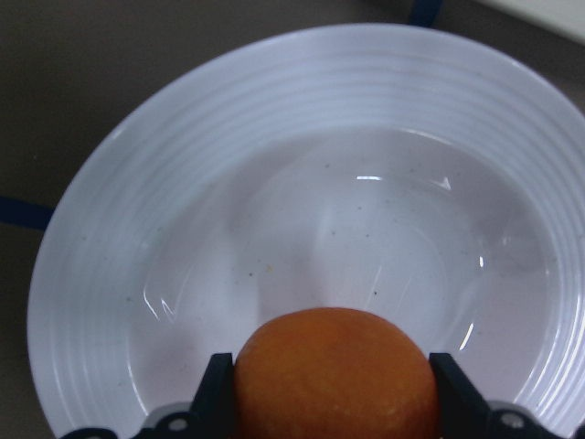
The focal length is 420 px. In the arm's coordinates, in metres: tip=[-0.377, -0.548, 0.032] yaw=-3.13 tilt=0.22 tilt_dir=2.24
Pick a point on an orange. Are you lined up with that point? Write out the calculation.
Orange: pixel (334, 375)
Going straight down, the gripper lands at: (317, 342)
Offset right in the image: about -0.005 m (measured in the arm's xy plane; from this camera angle, the point appears right of the landing spot)
Offset up in the image: about 0.022 m (measured in the arm's xy plane; from this camera angle, the point appears below the landing spot)
Image right, in the arm's axes = (cos(yaw), sin(yaw)) = (cos(-3.13), sin(-3.13)) = (-1.000, -0.012)
Image up, in the arm's axes = (-sin(yaw), cos(yaw)) = (0.012, -1.000)
Move = offset right * image right + offset up * image up = -0.005 * (-1.000, -0.012) + 0.022 * (0.012, -1.000) = (0.005, -0.022) m
Goal = tip + move = (-0.377, -0.548) + (0.005, -0.022) = (-0.372, -0.570) m
Length of the move = sqrt(0.005^2 + (-0.022)^2) = 0.023 m
Lined up (within 0.02 m)? 0.023 >= 0.02, so no
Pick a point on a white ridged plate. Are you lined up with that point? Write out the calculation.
White ridged plate: pixel (111, 275)
Going straight down, the gripper lands at: (317, 342)
Offset right in the image: about -0.073 m
Offset up in the image: about 0.044 m
Image right, in the arm's axes = (cos(yaw), sin(yaw)) = (cos(-3.13), sin(-3.13)) = (-1.000, -0.012)
Image up, in the arm's axes = (-sin(yaw), cos(yaw)) = (0.012, -1.000)
Move = offset right * image right + offset up * image up = -0.073 * (-1.000, -0.012) + 0.044 * (0.012, -1.000) = (0.074, -0.043) m
Goal = tip + move = (-0.377, -0.548) + (0.074, -0.043) = (-0.303, -0.591) m
Length of the move = sqrt(0.074^2 + (-0.043)^2) = 0.086 m
Lined up (within 0.02 m)? 0.086 >= 0.02, so no
